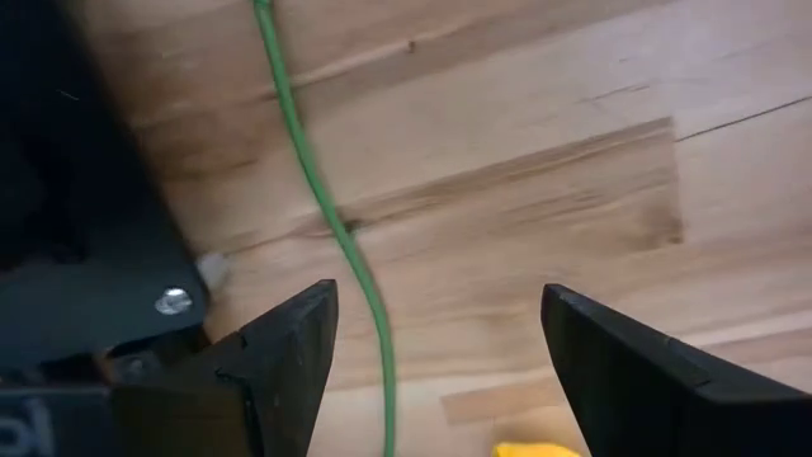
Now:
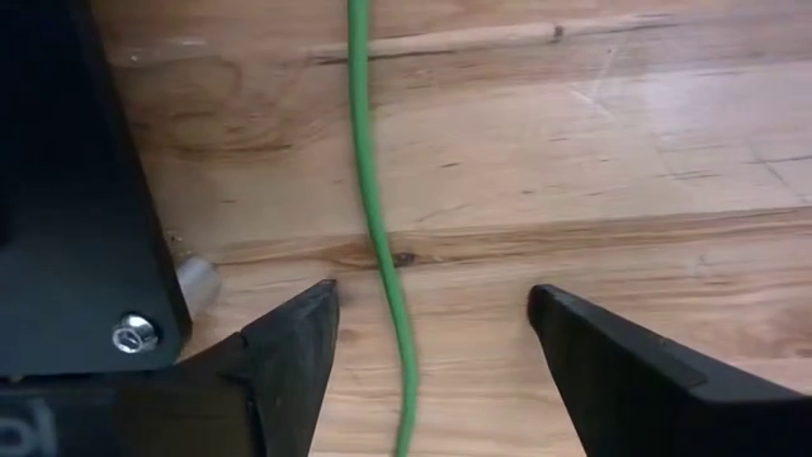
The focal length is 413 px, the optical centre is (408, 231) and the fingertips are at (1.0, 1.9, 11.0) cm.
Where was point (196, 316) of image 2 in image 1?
[215, 292]
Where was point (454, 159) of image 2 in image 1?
[369, 144]
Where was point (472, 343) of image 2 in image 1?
[420, 280]
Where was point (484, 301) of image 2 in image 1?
[421, 245]
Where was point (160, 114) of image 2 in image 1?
[168, 157]
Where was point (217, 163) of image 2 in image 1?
[211, 181]
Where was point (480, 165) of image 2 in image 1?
[387, 144]
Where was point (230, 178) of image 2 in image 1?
[221, 190]
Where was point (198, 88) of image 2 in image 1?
[189, 133]
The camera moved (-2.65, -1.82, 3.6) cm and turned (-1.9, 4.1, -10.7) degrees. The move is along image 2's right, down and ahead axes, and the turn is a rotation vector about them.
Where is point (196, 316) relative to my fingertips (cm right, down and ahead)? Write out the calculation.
Match in image 1: (215, 292)
Lens distortion: small
Without the rotation = (215, 292) rotated by (1.9, -4.1, 10.7) degrees = (171, 239)
Shift in y = 239 - 316 = -77 px
Pixels from centre = 239 - 231 = 8 px
Depth = (focal length × move down - pixels from centre × move ahead) / shift = (413 × (-1.82) - 8 × 3.6) / (-77) = (-751.66 - 28.8) / (-77) = -780.46 / (-77) = 10.1 cm
Right of the camera = (x - centre x) × depth / focal length = (196 - 408) × 10.1 / 413 = -5.2 cm
Down from the camera = (y - centre y) × depth / focal length = (316 - 231) × 10.1 / 413 = 2.1 cm
Offset = (right, down, depth) - fingertips = (-5.2, 2.1, 10.1) - (1.0, 1.9, 11.0) = (-6.2, 0.2, -0.9) cm
Between the fingers? no
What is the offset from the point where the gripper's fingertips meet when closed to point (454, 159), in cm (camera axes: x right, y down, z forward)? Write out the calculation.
Match in image 1: (369, 144)
Lens distortion: small
Without the rotation = (369, 144) rotated by (1.9, -4.1, 10.7) degrees = (357, 120)
Shift in x = 357 - 454 = -97 px
Pixels from centre = 357 - 408 = -51 px
Depth = (focal length × move right - pixels from centre × move ahead) / shift = (413 × (-2.65) - (-51) × 3.6) / (-97) = (-1094.45 - (-183.6)) / (-97) = -910.85 / (-97) = 9.4 cm
Right of the camera = (x - centre x) × depth / focal length = (454 - 408) × 9.4 / 413 = 1.0 cm
Down from the camera = (y - centre y) × depth / focal length = (159 - 231) × 9.4 / 413 = -1.6 cm
Offset = (right, down, depth) - fingertips = (1.0, -1.6, 9.4) - (1.0, 1.9, 11.0) = (0.0, -3.5, -1.6) cm
Between the fingers? no
